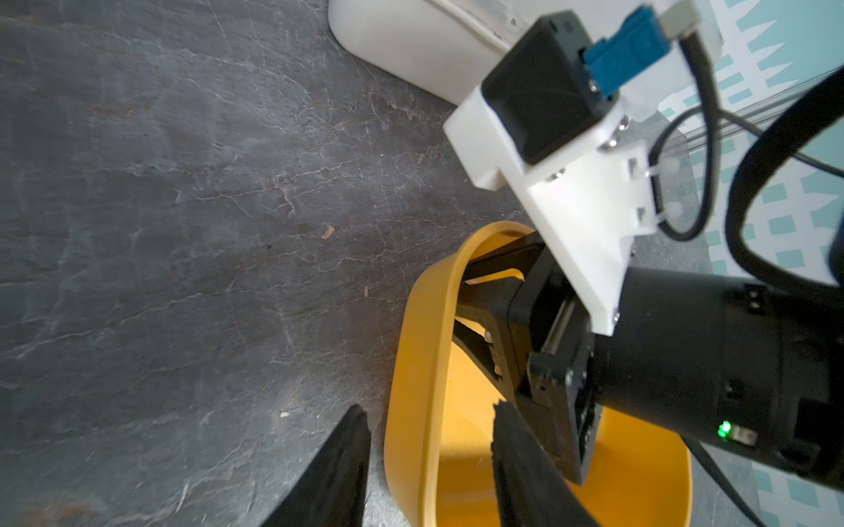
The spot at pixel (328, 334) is 0.0 inches above the tabletop.
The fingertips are 3.2 inches off the tabletop.
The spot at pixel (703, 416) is 5.1 inches above the tabletop.
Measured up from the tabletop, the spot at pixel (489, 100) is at 4.3 inches.
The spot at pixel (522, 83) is 4.8 inches above the tabletop.
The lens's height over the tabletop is 6.6 inches.
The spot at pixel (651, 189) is 5.2 inches above the tabletop.
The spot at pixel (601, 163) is 4.9 inches above the tabletop.
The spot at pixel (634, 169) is 5.2 inches above the tabletop.
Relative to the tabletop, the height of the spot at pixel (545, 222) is 4.4 inches.
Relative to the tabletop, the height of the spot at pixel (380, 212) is 0.0 inches.
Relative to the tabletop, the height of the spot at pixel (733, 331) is 5.5 inches.
